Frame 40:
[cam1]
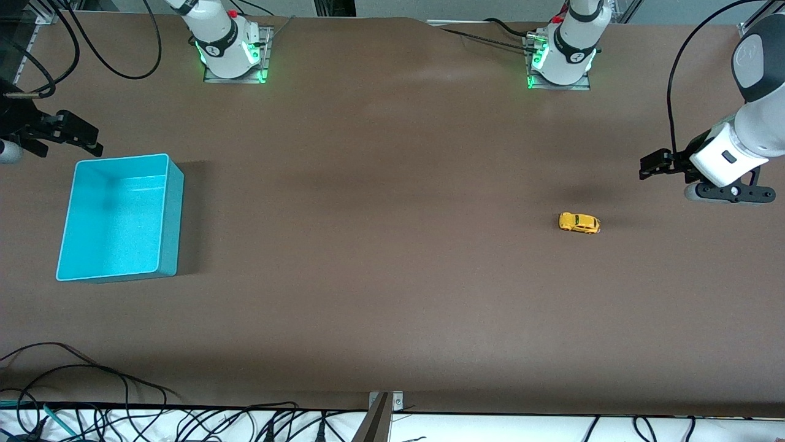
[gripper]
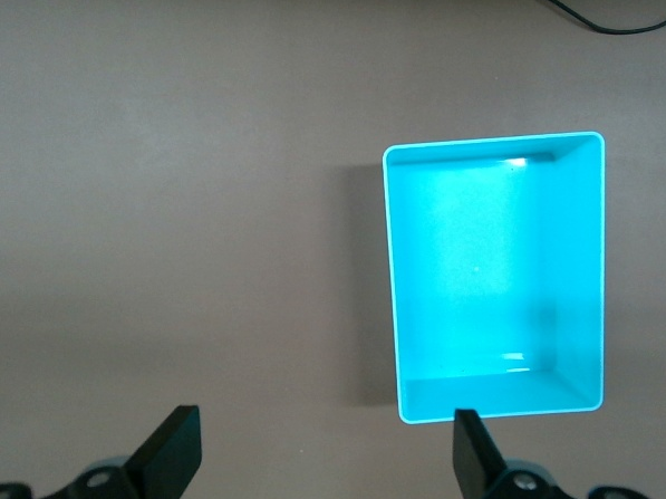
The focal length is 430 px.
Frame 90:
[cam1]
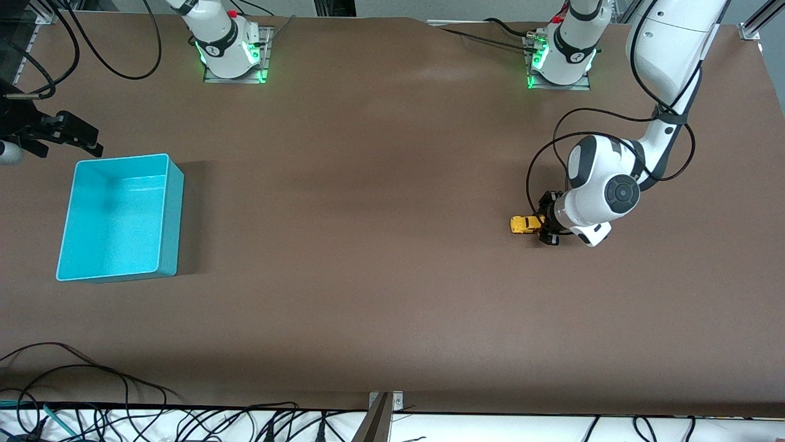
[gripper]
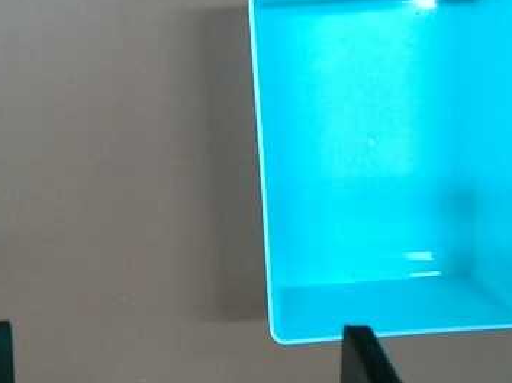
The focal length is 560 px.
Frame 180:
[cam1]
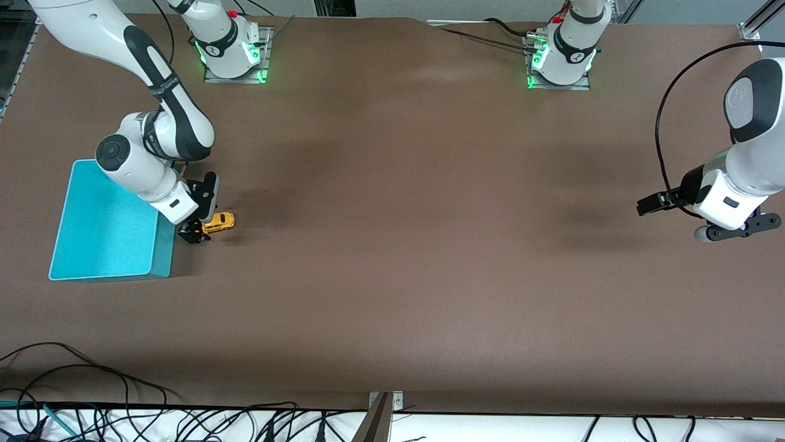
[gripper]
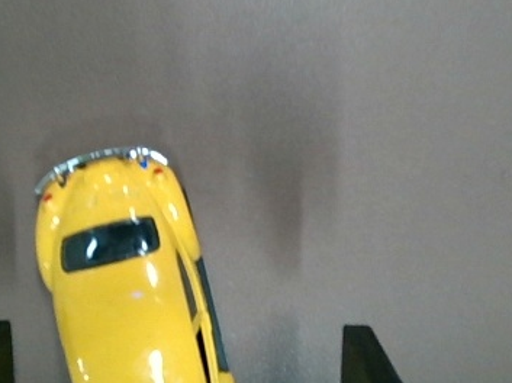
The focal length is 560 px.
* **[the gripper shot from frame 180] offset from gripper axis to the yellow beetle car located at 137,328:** 11 mm to the left, 10 mm up
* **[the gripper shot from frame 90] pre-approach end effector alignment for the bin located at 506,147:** 275 mm to the right, 7 mm up
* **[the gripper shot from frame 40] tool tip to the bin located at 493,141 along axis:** 324 mm
